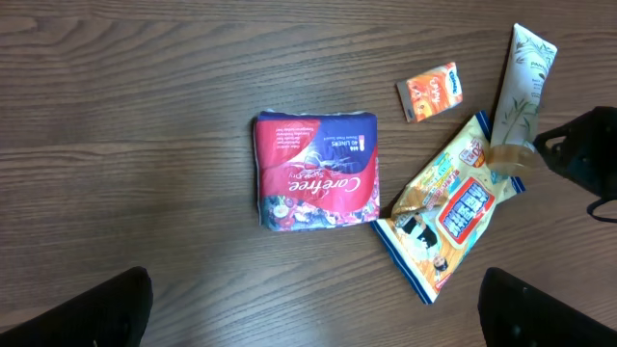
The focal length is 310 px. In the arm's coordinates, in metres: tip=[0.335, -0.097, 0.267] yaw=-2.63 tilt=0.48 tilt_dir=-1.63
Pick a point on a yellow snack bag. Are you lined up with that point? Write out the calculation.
Yellow snack bag: pixel (434, 227)
Spot straight below the gripper: (244, 190)
Gap right in the picture ≈ 0.221 m
Gap up in the picture ≈ -0.046 m
Picture right, in the arm's axes = (cos(yaw), sin(yaw)) = (cos(-2.63), sin(-2.63)) = (-0.872, -0.490)
Picture up, in the arm's axes = (-sin(yaw), cos(yaw)) = (0.490, -0.872)
Move = gap right × picture right + gap up × picture up = 0.221 × (-0.872, -0.490) + (-0.046) × (0.490, -0.872) = (-0.215, -0.068) m
New position = tip + move = (0.335, -0.097) + (-0.215, -0.068) = (0.120, -0.165) m
Length of the move = √((-0.215)² + (-0.068)²) = 0.225 m
Lined up (within 0.02 m)? 0.225 ≥ 0.02, so no
